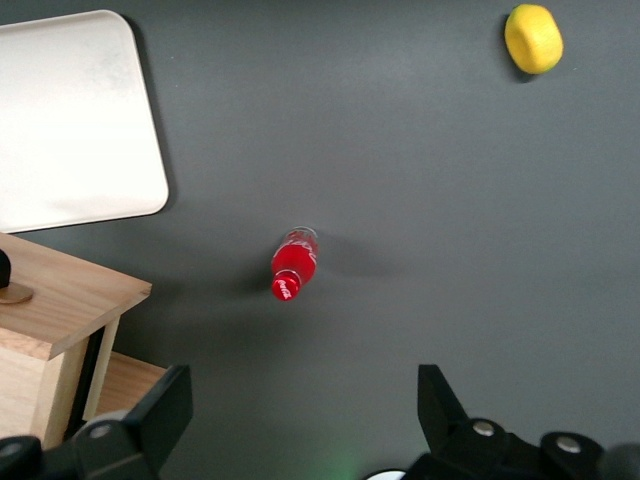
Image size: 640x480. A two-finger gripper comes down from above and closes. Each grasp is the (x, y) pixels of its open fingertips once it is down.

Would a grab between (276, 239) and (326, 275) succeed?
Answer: No

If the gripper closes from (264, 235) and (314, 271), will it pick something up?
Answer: No

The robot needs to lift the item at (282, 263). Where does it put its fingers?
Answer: [[267, 264], [313, 279]]

